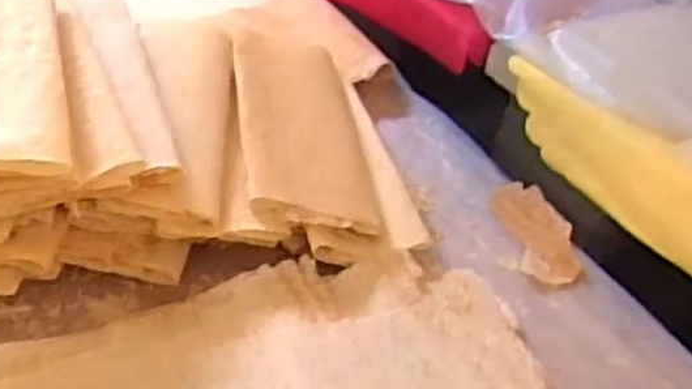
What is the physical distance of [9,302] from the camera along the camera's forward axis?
0.700m

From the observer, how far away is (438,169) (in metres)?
0.901

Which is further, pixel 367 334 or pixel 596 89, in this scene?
pixel 596 89

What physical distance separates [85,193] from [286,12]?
1.795ft

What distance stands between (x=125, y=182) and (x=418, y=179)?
35.0 centimetres

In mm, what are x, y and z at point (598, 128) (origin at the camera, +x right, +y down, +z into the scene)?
(227, -60, 773)

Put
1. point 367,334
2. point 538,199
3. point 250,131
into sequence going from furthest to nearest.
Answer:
point 538,199 → point 250,131 → point 367,334

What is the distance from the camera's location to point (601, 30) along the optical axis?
3.000 feet

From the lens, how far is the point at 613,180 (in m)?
0.765

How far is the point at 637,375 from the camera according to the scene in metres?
0.679

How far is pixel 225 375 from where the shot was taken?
63.1cm

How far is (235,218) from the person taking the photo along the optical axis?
0.707 metres

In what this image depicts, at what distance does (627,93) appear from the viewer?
2.660 feet

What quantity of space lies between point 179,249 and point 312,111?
201mm

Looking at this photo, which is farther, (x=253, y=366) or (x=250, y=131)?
(x=250, y=131)

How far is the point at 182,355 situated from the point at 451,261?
0.862 ft

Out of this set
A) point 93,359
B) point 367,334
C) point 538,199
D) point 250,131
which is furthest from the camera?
point 538,199

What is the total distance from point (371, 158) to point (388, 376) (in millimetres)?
245

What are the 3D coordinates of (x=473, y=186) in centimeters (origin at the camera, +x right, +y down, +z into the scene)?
(12.8, -0.9, 86.5)

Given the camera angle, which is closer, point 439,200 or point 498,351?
point 498,351

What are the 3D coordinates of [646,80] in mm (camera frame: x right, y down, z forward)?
(286, -109, 815)

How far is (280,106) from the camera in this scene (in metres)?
0.811

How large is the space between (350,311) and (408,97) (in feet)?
1.160
